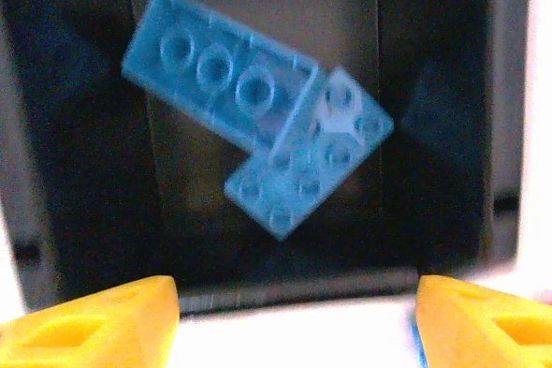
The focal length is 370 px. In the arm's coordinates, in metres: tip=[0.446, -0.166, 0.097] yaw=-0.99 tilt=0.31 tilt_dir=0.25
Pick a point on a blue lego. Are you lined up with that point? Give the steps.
Blue lego: at (279, 187)
Going straight down, the gripper lands at: (282, 224)
Gap right in the picture ≈ 0.000 m
Gap up in the picture ≈ 0.014 m
Picture right, in the arm's axes = (cos(yaw), sin(yaw)) = (cos(-0.99), sin(-0.99)) = (0.549, -0.836)
Picture up, in the arm's axes = (-sin(yaw), cos(yaw)) = (0.836, 0.549)
Move = gap right × picture right + gap up × picture up = 0.000 × (0.549, -0.836) + 0.014 × (0.836, 0.549) = (0.012, 0.008) m
Goal = tip + move = (0.446, -0.166) + (0.012, 0.008) = (0.458, -0.158) m
Distance to move = √(0.012² + 0.008²) = 0.014 m
Lined up (within 0.02 m)? 0.014 < 0.02, so yes
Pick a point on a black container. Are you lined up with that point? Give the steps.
Black container: at (113, 178)
Going straight down, the gripper lands at: (282, 224)
Gap right in the picture ≈ -0.057 m
Gap up in the picture ≈ 0.023 m
Picture right, in the arm's axes = (cos(yaw), sin(yaw)) = (cos(-0.99), sin(-0.99)) = (0.549, -0.836)
Picture up, in the arm's axes = (-sin(yaw), cos(yaw)) = (0.836, 0.549)
Move = gap right × picture right + gap up × picture up = -0.057 × (0.549, -0.836) + 0.023 × (0.836, 0.549) = (-0.012, 0.060) m
Goal = tip + move = (0.446, -0.166) + (-0.012, 0.060) = (0.434, -0.106) m
Distance to move = √((-0.012)² + 0.060²) = 0.061 m
Lined up (within 0.02 m)? 0.061 ≥ 0.02, so no
